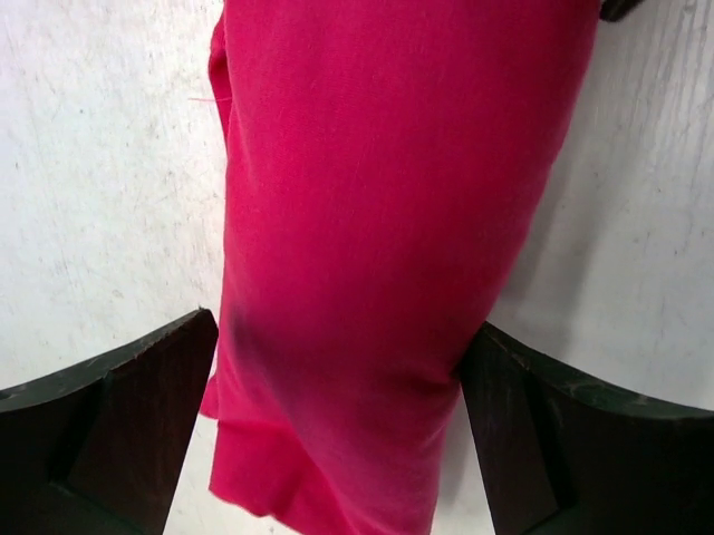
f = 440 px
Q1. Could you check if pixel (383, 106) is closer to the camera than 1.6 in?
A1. No.

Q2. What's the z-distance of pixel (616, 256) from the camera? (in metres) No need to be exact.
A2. 0.14 m.

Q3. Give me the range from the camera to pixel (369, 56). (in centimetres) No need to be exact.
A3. 10 cm.

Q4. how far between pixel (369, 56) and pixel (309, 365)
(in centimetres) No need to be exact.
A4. 8 cm.

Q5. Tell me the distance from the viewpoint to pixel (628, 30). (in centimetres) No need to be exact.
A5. 12 cm.

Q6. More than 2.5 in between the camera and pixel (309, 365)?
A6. Yes.

